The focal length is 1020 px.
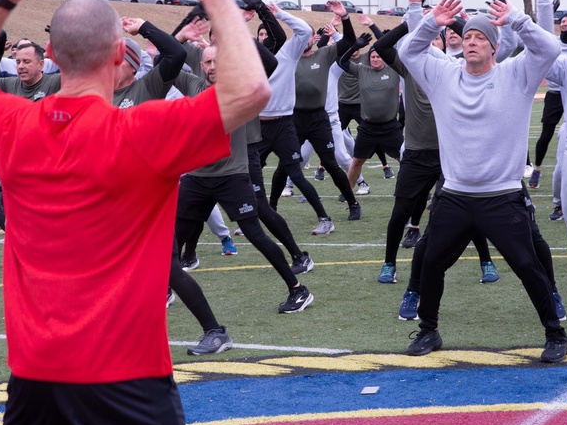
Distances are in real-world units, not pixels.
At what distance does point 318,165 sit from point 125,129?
16665mm

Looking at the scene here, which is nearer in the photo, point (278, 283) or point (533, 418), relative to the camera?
point (533, 418)

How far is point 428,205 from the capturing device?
14830 millimetres

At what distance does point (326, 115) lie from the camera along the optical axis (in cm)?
1314

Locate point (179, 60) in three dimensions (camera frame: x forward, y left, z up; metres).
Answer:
(6.07, 0.62, 0.90)

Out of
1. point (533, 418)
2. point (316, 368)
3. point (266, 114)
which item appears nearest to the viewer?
point (533, 418)

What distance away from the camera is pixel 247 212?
811cm

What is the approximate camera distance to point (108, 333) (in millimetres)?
2995

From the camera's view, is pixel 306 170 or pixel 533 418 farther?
pixel 306 170

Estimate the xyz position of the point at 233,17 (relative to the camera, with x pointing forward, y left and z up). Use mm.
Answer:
(2839, 140, 544)

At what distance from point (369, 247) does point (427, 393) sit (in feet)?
17.2

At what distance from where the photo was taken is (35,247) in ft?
10.1

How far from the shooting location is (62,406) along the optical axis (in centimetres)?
306

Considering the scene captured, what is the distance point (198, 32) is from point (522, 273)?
261 centimetres

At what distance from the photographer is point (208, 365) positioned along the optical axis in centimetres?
700

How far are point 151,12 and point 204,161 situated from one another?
180 feet

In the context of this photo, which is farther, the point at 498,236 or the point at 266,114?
the point at 266,114

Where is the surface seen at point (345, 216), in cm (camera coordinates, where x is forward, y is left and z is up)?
(1366, -83, -5)

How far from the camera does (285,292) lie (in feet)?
30.5

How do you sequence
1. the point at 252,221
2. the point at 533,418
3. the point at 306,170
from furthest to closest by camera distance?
the point at 306,170
the point at 252,221
the point at 533,418

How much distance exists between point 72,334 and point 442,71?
4.30 meters

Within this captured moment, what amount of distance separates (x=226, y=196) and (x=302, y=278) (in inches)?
79.4

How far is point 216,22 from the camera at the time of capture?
9.33ft
